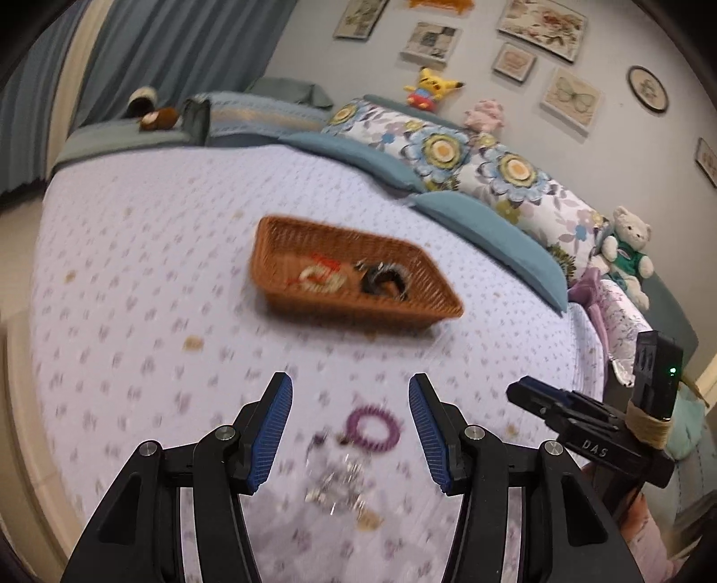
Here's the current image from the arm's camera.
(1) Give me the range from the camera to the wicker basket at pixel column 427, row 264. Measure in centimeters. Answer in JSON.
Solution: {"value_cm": 45.8}
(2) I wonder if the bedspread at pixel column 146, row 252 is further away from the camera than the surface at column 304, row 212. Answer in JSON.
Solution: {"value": false}
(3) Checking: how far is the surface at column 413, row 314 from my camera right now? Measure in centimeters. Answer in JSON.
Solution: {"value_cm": 33.6}
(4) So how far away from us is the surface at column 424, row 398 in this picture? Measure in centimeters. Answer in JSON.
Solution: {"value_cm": 9.8}
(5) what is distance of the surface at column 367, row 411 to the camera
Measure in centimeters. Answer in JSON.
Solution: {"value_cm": 26.2}
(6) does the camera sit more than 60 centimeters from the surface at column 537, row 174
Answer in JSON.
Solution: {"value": true}
